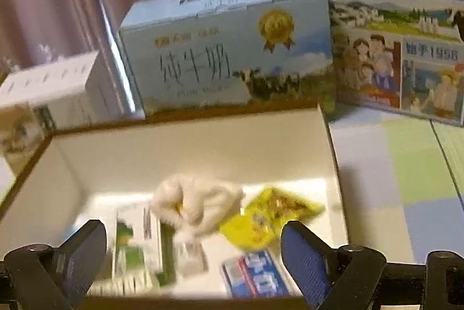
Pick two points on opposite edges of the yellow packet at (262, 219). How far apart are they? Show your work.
True size ≈ 9.8 cm
Endpoints: (228, 241), (299, 197)
Size in pixels = sqrt((299 - 228)^2 + (241 - 197)^2) = 84 px
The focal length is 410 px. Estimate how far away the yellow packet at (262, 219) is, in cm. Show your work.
Distance = focal length * true size / size in pixels = 410 * 9.8 / 84 = 47.8 cm
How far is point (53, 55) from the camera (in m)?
1.628
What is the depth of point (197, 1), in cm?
55.0
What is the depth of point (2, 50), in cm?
160.7
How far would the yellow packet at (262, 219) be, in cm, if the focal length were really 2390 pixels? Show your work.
Distance = focal length * true size / size in pixels = 2390 * 9.8 / 84 = 278.8 cm
